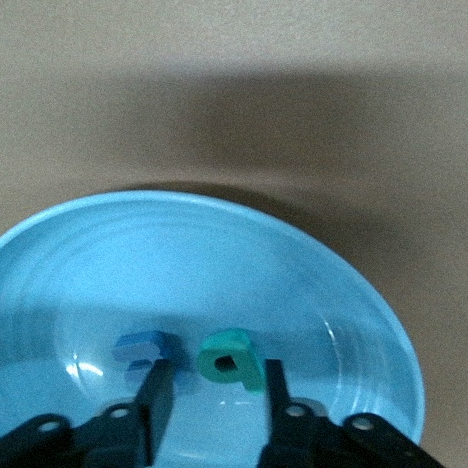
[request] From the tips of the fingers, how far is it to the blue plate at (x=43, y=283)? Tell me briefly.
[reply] Something like 8.3 cm.
